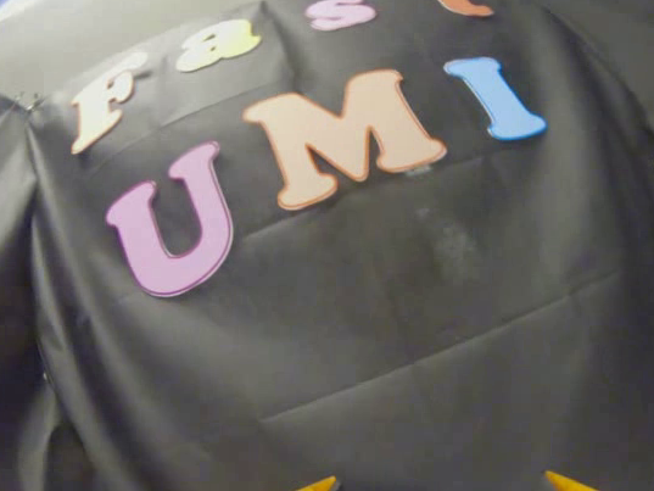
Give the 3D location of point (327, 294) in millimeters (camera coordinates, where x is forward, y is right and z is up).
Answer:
(737, -1, -102)

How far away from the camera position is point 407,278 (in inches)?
28.40

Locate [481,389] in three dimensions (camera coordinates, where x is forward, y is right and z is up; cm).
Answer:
(63.2, 27.3, -29.4)

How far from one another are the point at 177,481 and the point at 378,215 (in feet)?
2.478

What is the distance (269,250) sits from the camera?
772 mm

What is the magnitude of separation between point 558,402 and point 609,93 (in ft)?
3.214

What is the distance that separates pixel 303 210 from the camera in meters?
0.780

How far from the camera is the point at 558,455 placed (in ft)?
1.842

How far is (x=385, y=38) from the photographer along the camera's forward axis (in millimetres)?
932

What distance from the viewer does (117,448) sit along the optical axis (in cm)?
64.3

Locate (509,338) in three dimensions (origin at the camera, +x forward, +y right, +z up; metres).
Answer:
(0.656, 0.333, -0.190)

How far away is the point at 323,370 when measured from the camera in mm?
696

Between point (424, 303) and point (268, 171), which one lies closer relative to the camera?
point (424, 303)

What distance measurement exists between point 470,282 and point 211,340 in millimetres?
526

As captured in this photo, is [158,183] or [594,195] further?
[158,183]

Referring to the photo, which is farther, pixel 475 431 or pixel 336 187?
pixel 336 187

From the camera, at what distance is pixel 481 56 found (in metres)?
0.906

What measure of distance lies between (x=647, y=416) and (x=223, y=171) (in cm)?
109.9

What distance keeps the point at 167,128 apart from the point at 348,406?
2.696 ft

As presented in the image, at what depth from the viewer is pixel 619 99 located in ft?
2.802

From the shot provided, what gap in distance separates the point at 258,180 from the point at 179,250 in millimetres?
232
